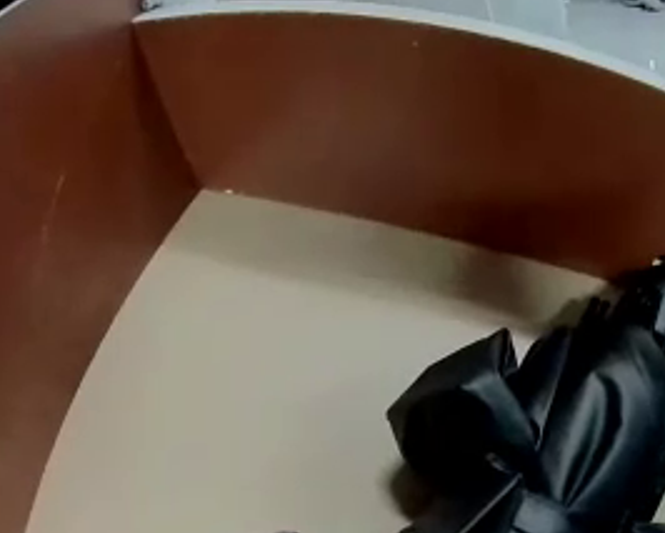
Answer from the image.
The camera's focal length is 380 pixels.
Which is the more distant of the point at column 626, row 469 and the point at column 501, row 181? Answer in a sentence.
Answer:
Depth comparison of the point at column 626, row 469 and the point at column 501, row 181: the farther is the point at column 501, row 181.
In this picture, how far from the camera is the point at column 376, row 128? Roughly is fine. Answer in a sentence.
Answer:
The point at column 376, row 128 lies at roughly 17cm from the camera.
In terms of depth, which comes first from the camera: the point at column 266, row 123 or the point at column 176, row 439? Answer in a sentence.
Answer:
Between the point at column 266, row 123 and the point at column 176, row 439, the one that comes first in depth is the point at column 176, row 439.
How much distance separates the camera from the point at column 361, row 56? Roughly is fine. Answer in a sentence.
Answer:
The camera is separated from the point at column 361, row 56 by 15cm.
